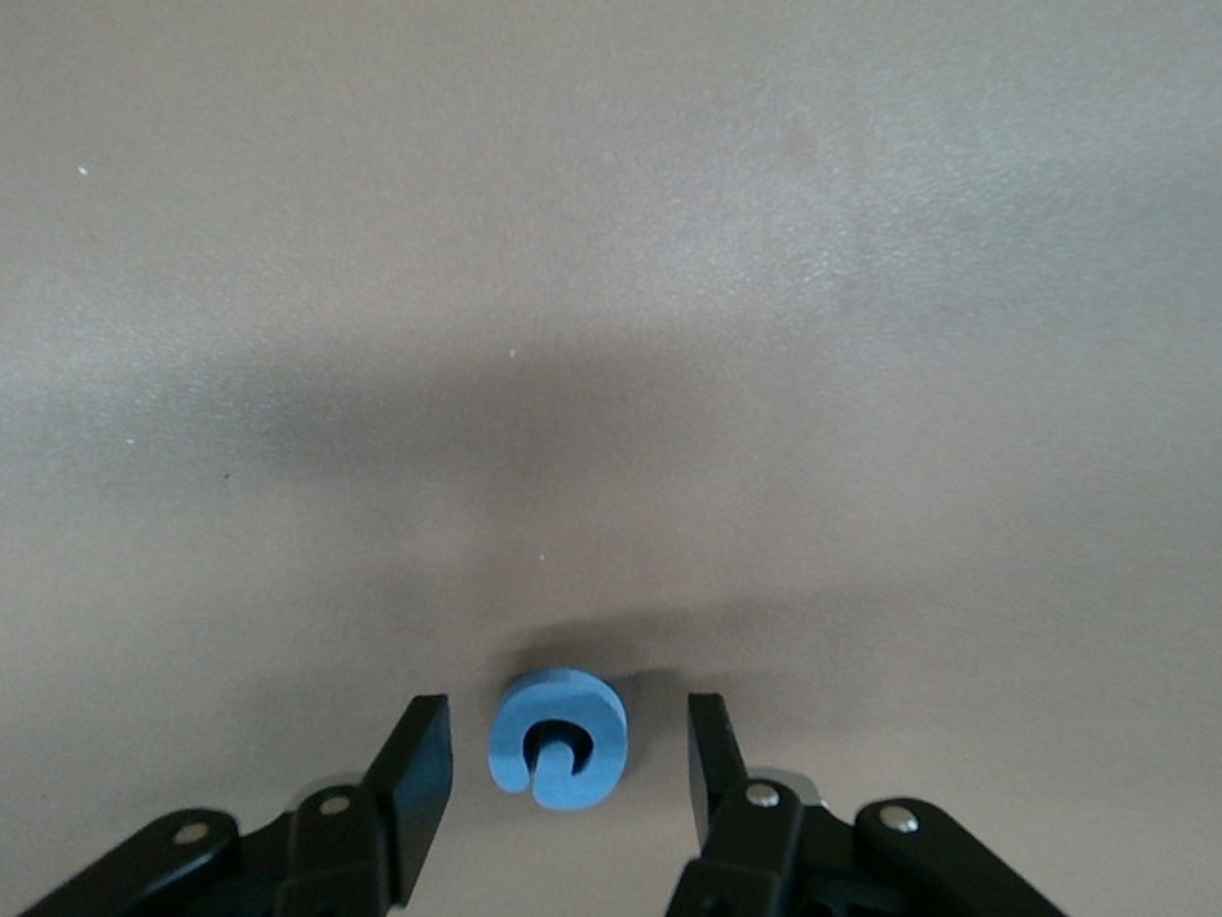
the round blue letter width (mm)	31
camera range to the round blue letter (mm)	168
